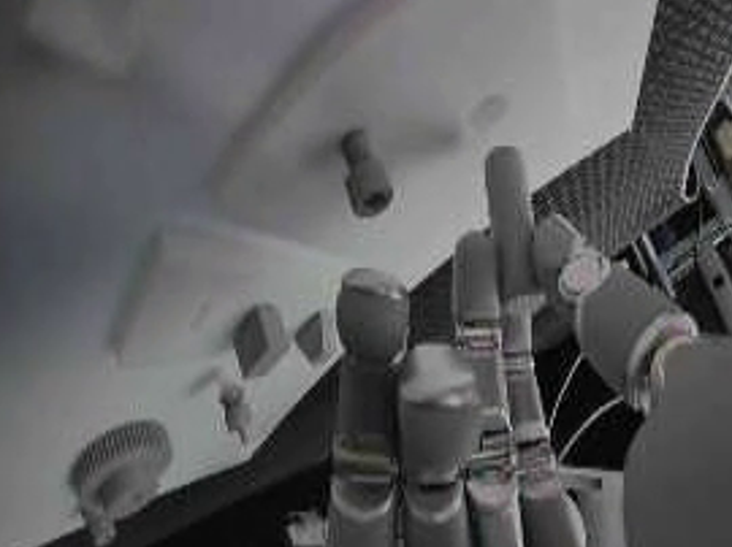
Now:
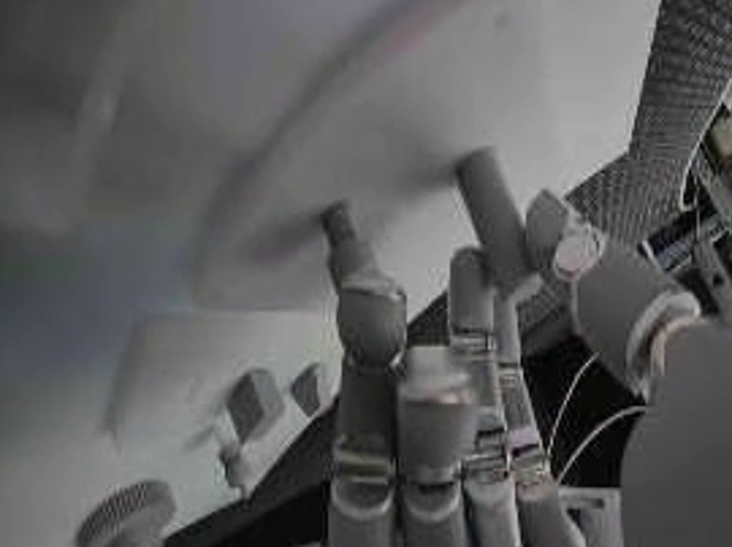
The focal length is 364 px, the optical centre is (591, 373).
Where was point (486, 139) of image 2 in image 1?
[501, 86]
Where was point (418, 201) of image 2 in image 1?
[436, 142]
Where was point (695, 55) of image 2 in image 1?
[695, 35]
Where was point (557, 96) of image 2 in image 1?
[565, 55]
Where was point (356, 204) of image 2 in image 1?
[376, 130]
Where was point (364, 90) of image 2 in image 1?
[393, 18]
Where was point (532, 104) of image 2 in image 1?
[542, 60]
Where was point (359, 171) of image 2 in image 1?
[380, 100]
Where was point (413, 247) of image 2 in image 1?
[423, 196]
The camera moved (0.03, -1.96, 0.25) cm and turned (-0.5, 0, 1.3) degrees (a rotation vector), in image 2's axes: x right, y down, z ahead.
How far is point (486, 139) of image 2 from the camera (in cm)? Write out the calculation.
In image 1: (501, 86)
Lens distortion: too large to triangulate
Depth ≈ 11.4 cm
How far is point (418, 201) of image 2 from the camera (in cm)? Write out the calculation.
In image 1: (436, 142)
Lens distortion: too large to triangulate
Depth ≈ 11.6 cm
